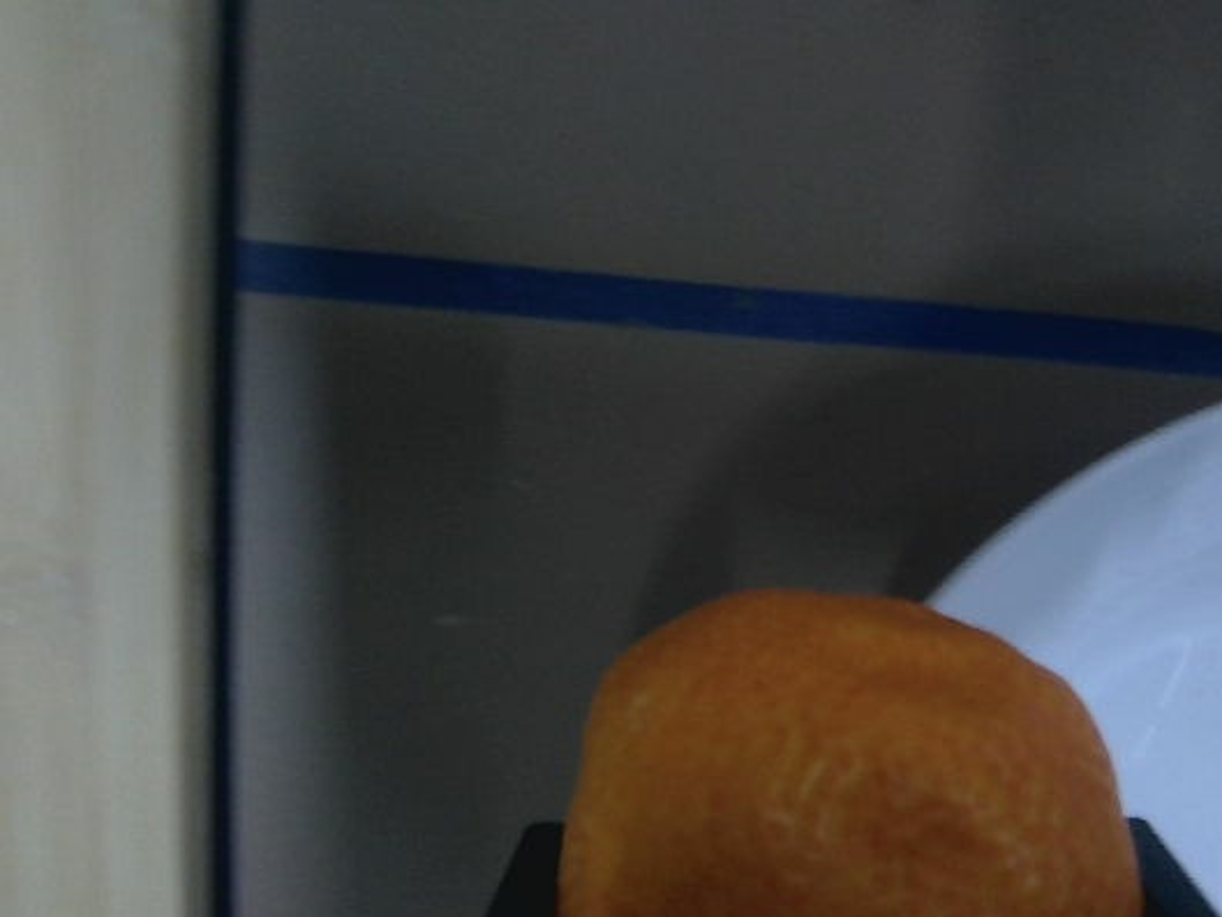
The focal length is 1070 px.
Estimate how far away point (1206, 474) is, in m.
0.205
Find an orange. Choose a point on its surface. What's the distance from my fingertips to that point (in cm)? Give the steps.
Where the fingertips would meet: at (828, 869), depth ≈ 16.0 cm
Orange: at (844, 825), depth ≈ 12.7 cm
Forward = object depth − fingertip depth = 12.7 − 16.0 = -3.3 cm
Right of the fingertips ≈ -0.1 cm
Down from the fingertips ≈ -1.7 cm
Distance = √(forward² + right² + down²) = √((-3.3)² + (-0.1)² + (-1.7)²) = 3.7 cm
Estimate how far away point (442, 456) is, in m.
0.222
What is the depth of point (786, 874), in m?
0.127
